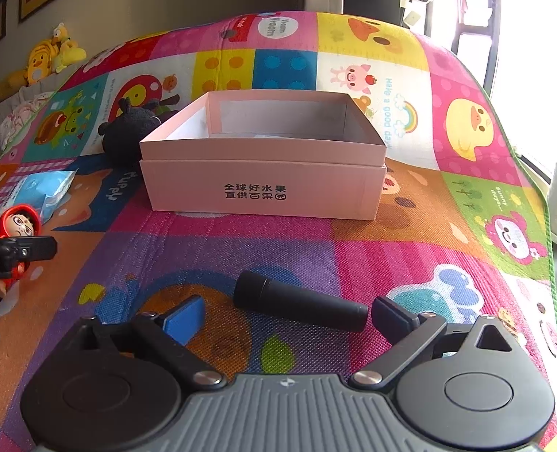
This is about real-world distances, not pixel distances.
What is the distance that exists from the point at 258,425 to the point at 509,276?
321 millimetres

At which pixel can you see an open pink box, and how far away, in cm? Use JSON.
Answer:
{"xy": [264, 170], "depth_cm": 19.8}

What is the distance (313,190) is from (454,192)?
0.258 metres

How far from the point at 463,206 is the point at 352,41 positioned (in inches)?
12.80

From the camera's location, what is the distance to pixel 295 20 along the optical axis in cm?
39.5

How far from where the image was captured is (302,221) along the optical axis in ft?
0.729

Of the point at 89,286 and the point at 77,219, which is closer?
the point at 89,286

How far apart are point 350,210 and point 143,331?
0.182 m

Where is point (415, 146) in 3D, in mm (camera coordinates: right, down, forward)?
(216, -128, 382)

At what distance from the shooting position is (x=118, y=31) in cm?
91.5

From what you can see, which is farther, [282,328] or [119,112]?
[119,112]

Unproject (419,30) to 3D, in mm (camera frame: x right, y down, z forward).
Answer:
(1801, -2583, 2506)

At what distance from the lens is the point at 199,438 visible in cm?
3.7

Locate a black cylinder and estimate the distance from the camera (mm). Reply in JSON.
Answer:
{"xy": [300, 305], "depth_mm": 133}

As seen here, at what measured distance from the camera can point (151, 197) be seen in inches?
8.79

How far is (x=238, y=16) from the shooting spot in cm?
43.8

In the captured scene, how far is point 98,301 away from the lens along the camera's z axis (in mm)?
153

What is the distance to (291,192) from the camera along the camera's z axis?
0.210 m

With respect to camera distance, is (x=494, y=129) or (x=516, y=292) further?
(x=494, y=129)
